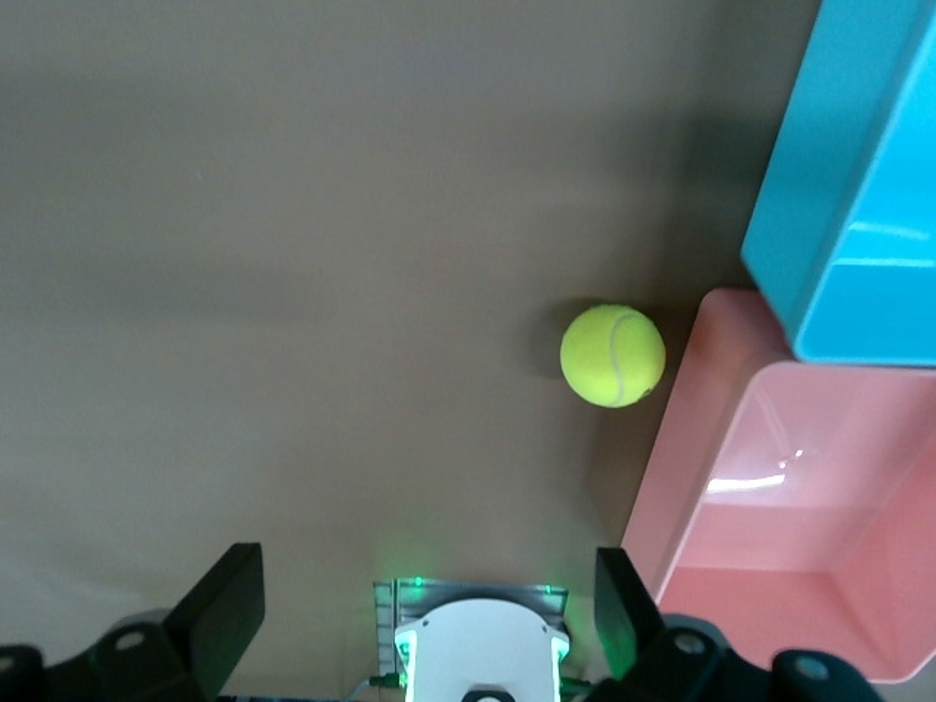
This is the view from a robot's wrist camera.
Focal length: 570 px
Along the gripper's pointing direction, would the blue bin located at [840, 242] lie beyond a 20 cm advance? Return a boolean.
False

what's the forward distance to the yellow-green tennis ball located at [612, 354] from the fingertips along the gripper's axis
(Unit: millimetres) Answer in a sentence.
For the fingertips to be even with the yellow-green tennis ball located at [612, 354], the arm must advance 192 mm.

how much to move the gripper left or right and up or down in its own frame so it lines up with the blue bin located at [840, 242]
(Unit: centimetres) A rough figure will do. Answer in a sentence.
The sideways and vertical offset from the gripper's axis to the blue bin located at [840, 242] is 18 cm right and 10 cm up.

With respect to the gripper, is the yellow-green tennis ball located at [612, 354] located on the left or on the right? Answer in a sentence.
With the gripper as reference, the yellow-green tennis ball located at [612, 354] sits to the right.

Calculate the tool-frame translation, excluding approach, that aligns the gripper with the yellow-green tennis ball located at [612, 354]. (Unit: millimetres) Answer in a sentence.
The sideways and vertical offset from the gripper's axis to the yellow-green tennis ball located at [612, 354] is 100 mm right and 37 mm up.

